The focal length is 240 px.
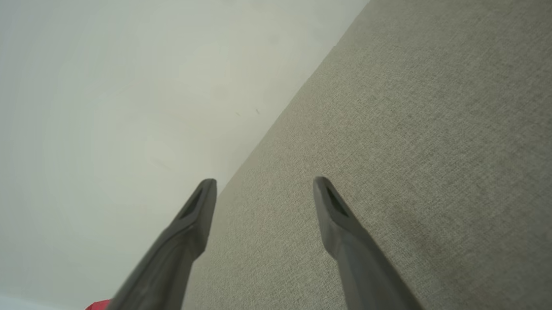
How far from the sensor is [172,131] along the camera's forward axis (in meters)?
0.575

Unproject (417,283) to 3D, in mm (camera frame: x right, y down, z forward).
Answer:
(77, 71, 129)

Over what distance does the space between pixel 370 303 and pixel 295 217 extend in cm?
17.1

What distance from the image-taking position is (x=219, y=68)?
516mm

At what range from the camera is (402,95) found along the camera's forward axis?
19.6 centimetres

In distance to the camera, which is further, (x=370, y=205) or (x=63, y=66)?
(x=63, y=66)

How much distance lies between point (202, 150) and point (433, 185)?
0.543 meters

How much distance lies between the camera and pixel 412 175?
0.158 meters

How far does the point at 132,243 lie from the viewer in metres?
0.749

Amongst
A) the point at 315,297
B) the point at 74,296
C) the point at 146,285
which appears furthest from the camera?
the point at 74,296

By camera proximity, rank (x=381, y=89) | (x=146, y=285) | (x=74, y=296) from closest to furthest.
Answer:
(x=146, y=285), (x=381, y=89), (x=74, y=296)

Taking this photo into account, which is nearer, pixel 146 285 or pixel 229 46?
pixel 146 285

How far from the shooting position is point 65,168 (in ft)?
1.956

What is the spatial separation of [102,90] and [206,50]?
0.808 ft

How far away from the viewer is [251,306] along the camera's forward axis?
0.223 m

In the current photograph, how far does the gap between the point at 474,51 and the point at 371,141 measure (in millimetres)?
92

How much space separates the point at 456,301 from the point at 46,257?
108.7 cm

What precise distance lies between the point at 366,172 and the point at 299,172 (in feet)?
0.280

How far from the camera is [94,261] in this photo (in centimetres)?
76.9

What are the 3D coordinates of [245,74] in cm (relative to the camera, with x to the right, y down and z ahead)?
(-6.7, -17.5, 52.7)

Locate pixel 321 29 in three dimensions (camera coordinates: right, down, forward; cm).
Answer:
(9.3, -25.7, 49.8)

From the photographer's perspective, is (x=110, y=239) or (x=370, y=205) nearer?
(x=370, y=205)

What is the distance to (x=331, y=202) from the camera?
0.093 m
